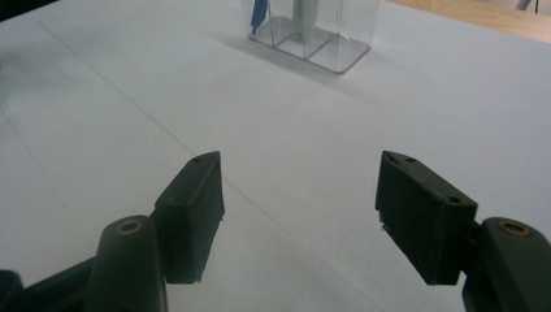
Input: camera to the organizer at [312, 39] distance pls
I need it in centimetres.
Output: 25.7cm
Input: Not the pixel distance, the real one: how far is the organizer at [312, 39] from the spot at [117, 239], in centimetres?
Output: 24.1cm
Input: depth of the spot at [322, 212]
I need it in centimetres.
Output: 18.2cm
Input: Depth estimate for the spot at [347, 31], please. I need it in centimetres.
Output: 23.1cm
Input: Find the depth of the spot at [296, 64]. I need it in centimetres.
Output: 28.1cm
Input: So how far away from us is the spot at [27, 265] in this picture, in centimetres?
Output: 17.8cm
